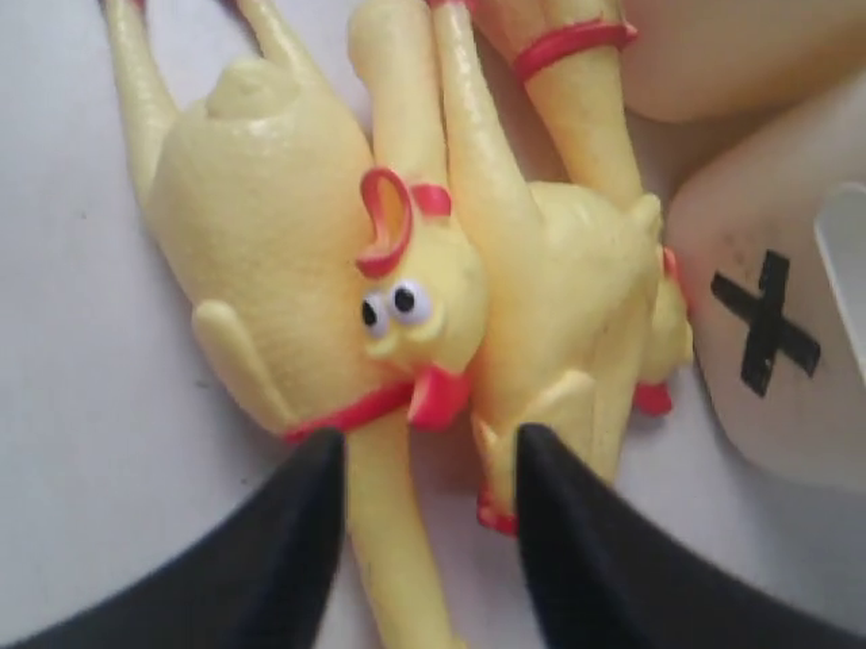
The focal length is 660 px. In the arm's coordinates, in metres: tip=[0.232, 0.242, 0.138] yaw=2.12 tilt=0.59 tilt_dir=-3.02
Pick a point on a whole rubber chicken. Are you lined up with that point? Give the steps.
Whole rubber chicken: pixel (248, 176)
Spot straight below the gripper: (317, 438)
Offset right in the picture ≈ -0.034 m
Offset up in the picture ≈ 0.078 m
Picture right, in the arm's axes = (cos(yaw), sin(yaw)) = (cos(2.12), sin(2.12)) = (-0.522, 0.853)
Picture up, in the arm's axes = (-sin(yaw), cos(yaw)) = (-0.853, -0.522)
Move = offset right · picture right + offset up · picture up = -0.034 · (-0.522, 0.853) + 0.078 · (-0.853, -0.522) = (-0.049, -0.070) m
New position = tip + move = (0.232, 0.242) + (-0.049, -0.070) = (0.183, 0.172) m
Length of the move = √((-0.049)² + (-0.070)²) = 0.085 m
Lined up (within 0.02 m)? 0.085 ≥ 0.02, so no
